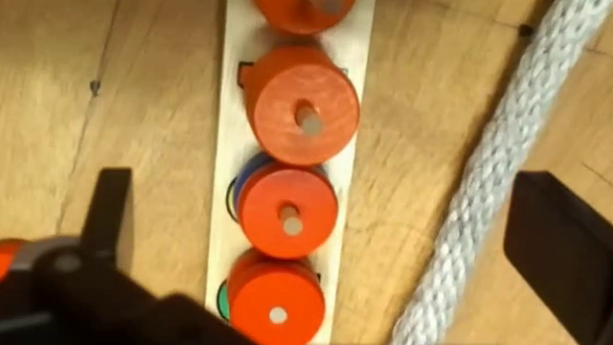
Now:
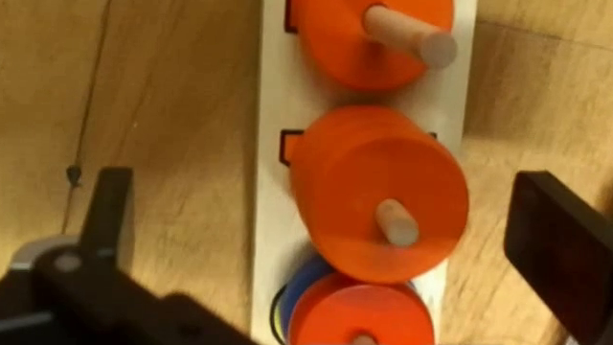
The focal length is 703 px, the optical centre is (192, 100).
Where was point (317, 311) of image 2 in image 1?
[257, 188]
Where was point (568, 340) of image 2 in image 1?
[443, 225]
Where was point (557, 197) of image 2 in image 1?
on the gripper
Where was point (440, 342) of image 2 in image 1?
[353, 224]
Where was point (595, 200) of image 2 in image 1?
[468, 125]
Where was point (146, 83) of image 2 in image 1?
[152, 21]
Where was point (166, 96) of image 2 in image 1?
[166, 31]
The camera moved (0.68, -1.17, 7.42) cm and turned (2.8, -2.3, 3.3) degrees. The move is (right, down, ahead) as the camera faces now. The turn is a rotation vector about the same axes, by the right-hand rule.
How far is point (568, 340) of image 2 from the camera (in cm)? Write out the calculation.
Match in image 1: (443, 225)
Lens distortion: small
Corrected for the turn = (443, 225) rotated by (-2.8, 2.3, -3.3) degrees = (486, 247)
Parallax in y = 247 - 340 = -93 px
Pixels from centre = 247 - 100 = 147 px
Depth = (focal length × move down - pixels from centre × move ahead) / parallax = (703 × (-1.17) - 147 × 7.42) / (-93) = (-822.51 - 1090.74) / (-93) = -1913.25 / (-93) = 20.6 cm
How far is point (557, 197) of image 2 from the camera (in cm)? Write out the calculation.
Match in image 1: it moves with the camera, so can't triangulate
Estimated depth ≈ 14.1 cm
